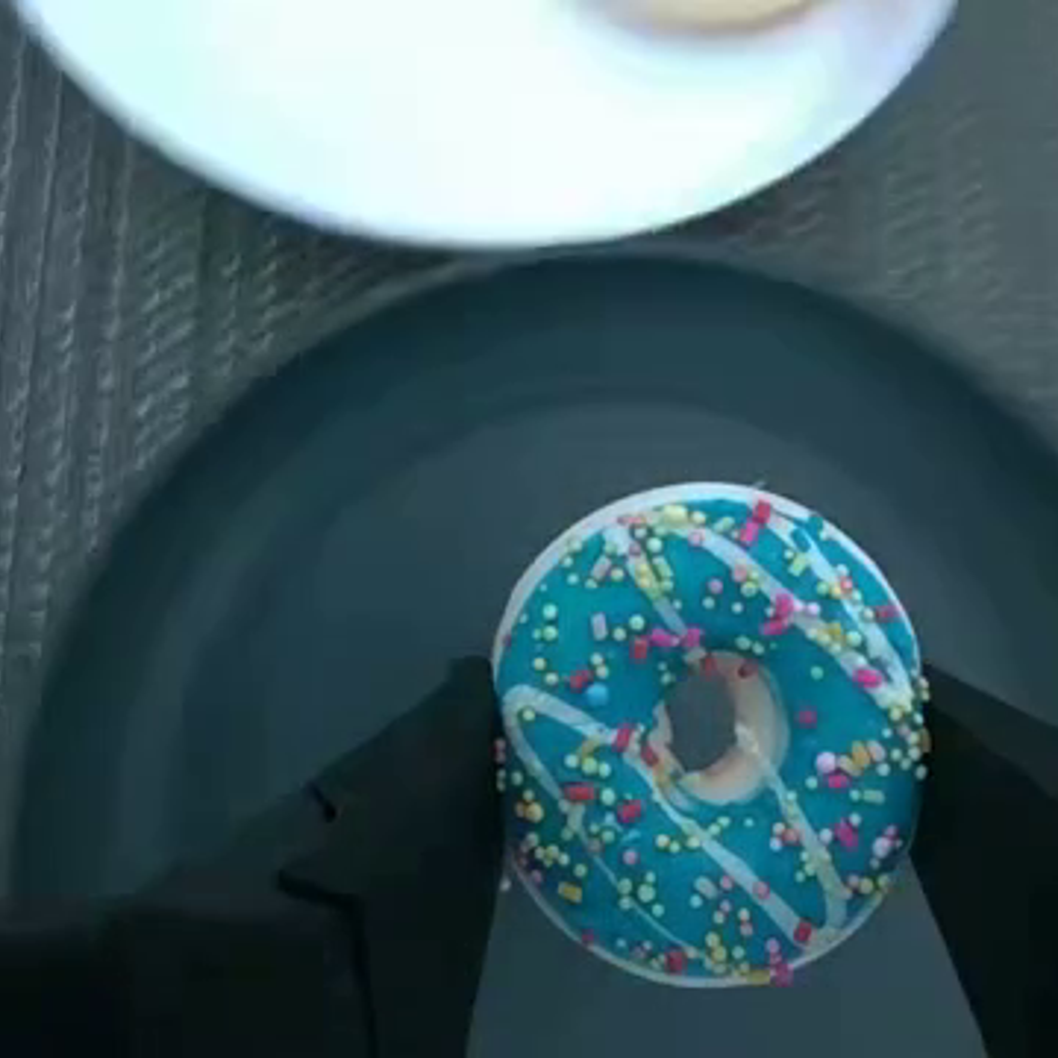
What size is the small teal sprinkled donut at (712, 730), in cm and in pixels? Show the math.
True size ≈ 4.7 cm
Edge pixels: (705, 483), (718, 985)
Size in the image = √((718 − 705)² + (985 − 483)²) = 502 px
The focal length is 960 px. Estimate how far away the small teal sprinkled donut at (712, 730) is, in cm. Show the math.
Depth = focal length × true size / size in the image = 960 × 4.7 / 502 = 9.0 cm
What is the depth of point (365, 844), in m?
0.065
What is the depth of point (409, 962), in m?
0.069
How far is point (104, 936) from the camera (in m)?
0.035
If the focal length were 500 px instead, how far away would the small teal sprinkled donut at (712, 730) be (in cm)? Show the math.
Depth = focal length × true size / size in the image = 500 × 4.7 / 502 = 4.7 cm
